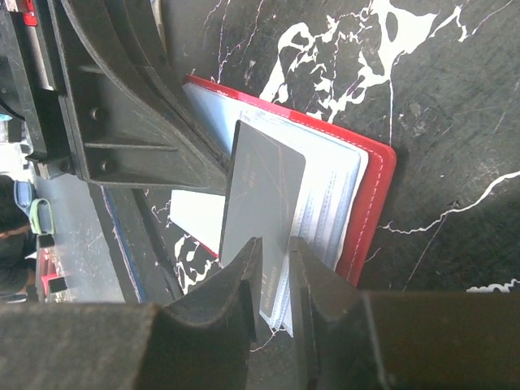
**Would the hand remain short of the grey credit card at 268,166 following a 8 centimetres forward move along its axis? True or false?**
false

